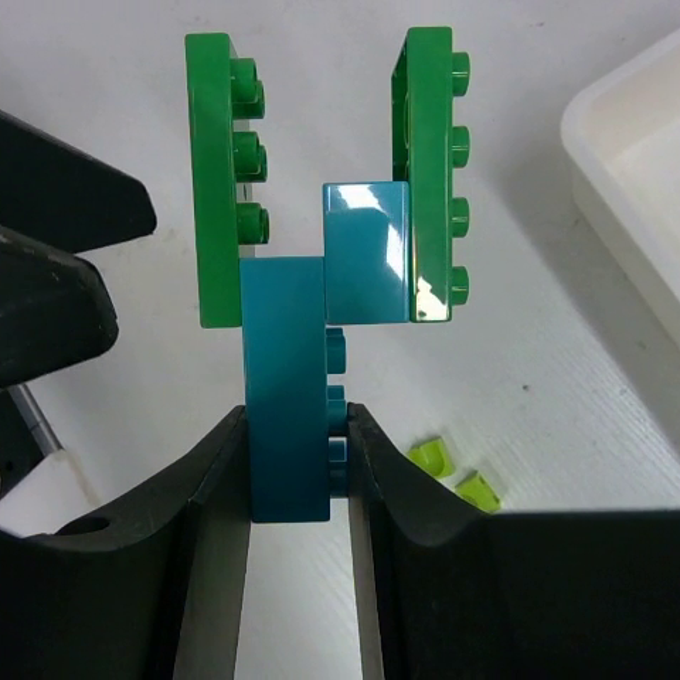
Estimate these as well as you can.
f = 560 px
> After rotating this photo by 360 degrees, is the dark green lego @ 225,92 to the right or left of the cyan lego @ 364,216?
Left
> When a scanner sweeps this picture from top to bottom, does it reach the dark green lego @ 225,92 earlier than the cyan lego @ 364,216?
Yes
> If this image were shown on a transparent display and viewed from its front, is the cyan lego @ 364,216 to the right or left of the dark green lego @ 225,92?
Right
